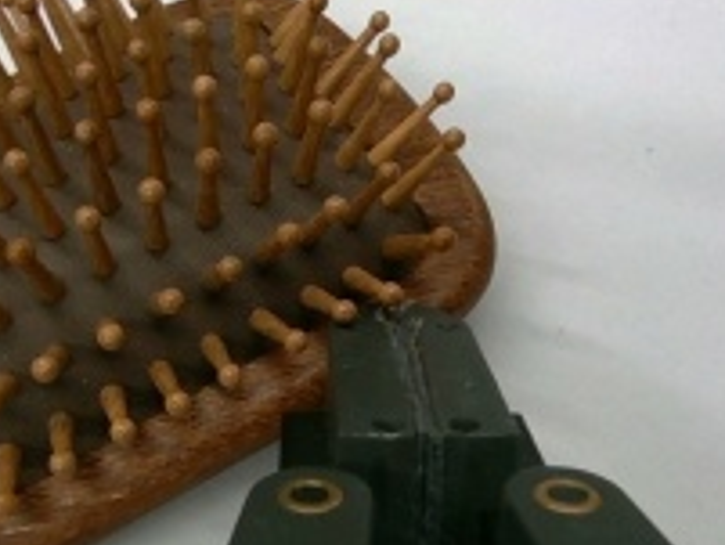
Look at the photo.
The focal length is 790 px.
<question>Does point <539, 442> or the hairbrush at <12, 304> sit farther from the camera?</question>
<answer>point <539, 442></answer>
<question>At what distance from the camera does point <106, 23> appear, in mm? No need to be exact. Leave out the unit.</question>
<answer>116</answer>
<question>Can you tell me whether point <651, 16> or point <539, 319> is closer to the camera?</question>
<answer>point <539, 319></answer>
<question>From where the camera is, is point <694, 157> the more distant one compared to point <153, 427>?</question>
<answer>yes</answer>
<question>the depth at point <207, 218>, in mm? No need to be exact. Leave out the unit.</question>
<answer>103</answer>
